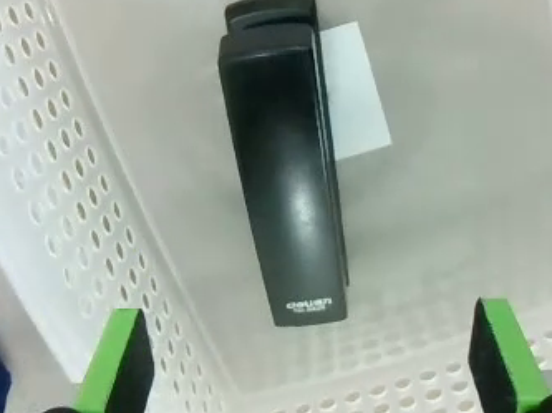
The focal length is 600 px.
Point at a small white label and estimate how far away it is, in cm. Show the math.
Pixel: (358, 120)
Opposite edges: (333, 28), (363, 151)
Size in pixels = √((363 - 333)² + (151 - 28)²) = 127 px
Real size ≈ 4.8 cm
Distance = focal length · real size / size in pixels = 600 · 4.8 / 127 = 22.7 cm
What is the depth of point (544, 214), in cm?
24.1
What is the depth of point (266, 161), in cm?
17.9
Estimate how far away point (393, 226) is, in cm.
24.3
